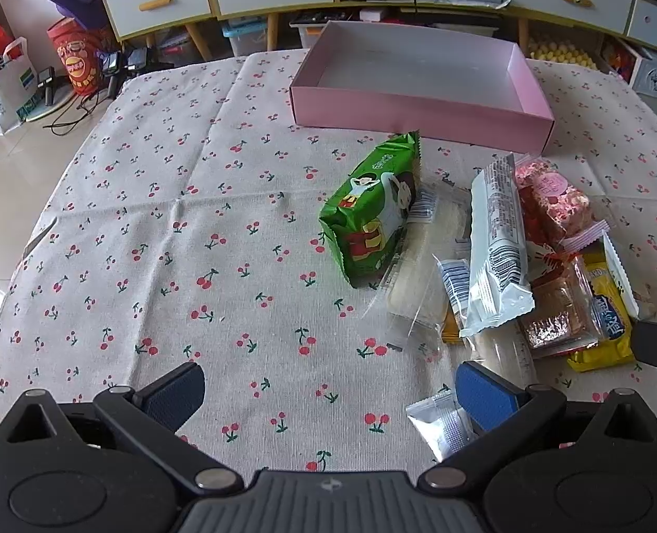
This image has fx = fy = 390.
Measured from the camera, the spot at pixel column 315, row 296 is 26 cm away.
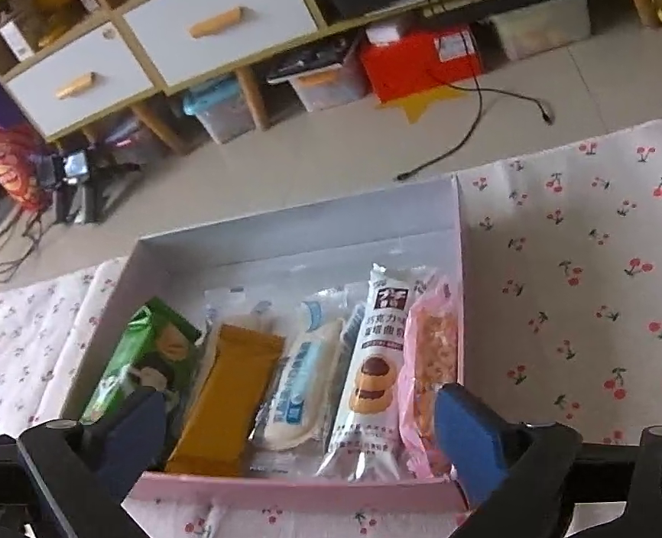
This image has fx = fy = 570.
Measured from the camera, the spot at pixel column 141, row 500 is 32 cm away.
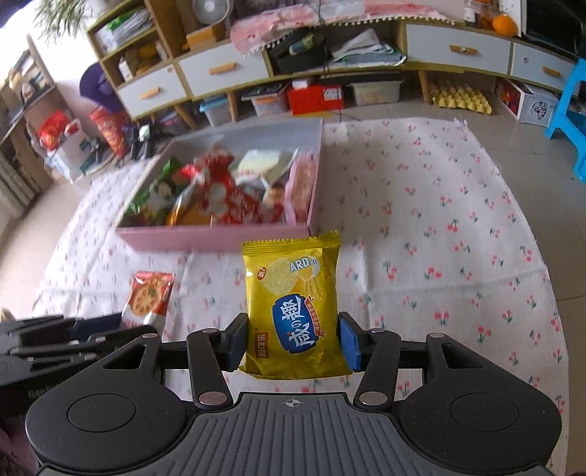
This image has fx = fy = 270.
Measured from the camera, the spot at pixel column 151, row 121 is 115 cm away.
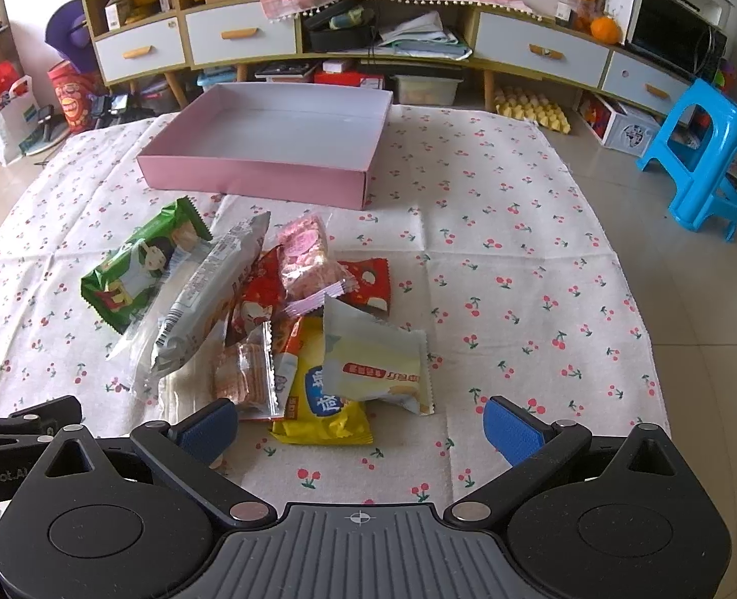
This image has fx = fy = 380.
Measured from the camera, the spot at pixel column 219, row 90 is 44 cm away.
